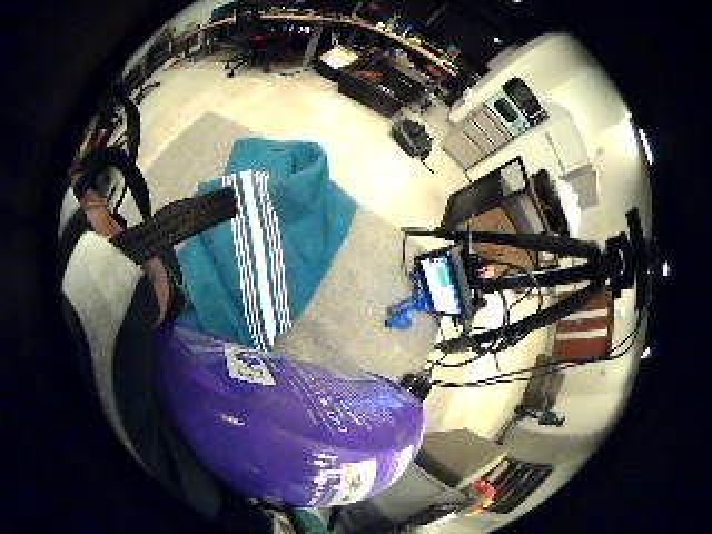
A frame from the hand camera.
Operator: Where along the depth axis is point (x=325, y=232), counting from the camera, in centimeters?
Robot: 25.9
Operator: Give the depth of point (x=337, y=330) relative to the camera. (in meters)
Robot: 0.265
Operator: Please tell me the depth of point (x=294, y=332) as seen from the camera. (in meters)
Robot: 0.258
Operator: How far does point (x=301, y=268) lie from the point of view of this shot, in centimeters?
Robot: 24.8
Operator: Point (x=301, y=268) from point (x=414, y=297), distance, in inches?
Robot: 8.4
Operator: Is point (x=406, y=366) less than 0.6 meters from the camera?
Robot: Yes
